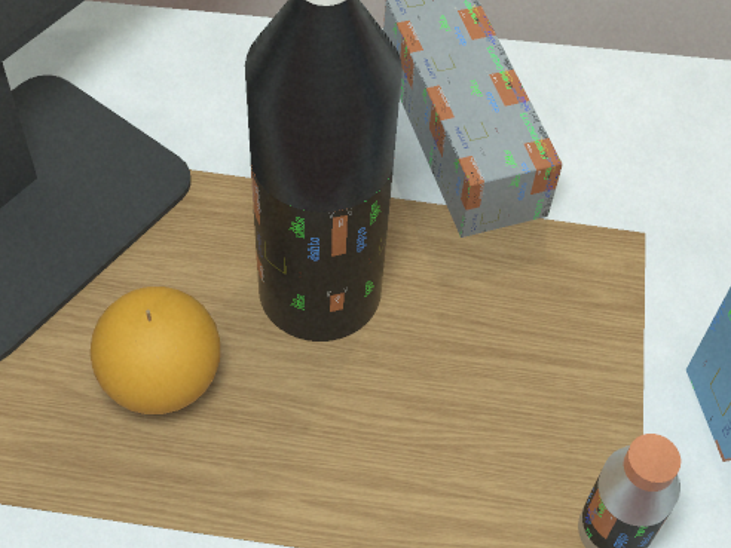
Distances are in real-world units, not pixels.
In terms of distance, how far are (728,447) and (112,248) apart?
1.463 feet

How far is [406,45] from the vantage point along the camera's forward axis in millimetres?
914

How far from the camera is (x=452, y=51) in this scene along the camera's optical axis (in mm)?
912

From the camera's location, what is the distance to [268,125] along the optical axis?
2.191ft

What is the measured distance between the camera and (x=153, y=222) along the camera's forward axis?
0.89 meters

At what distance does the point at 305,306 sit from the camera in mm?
809

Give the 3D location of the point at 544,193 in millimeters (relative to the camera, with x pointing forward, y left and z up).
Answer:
(883, -131, 59)

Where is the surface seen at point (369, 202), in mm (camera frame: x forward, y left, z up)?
(726, -2, 43)

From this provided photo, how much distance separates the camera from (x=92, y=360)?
0.78 m

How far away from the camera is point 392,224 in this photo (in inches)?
35.55

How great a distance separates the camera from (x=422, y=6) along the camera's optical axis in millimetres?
936

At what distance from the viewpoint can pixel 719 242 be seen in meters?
0.91

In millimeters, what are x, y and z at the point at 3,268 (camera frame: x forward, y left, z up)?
(858, 254, 4)
